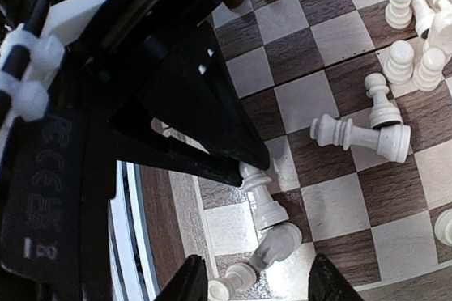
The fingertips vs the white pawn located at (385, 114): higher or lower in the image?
lower
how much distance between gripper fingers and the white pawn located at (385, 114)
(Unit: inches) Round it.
3
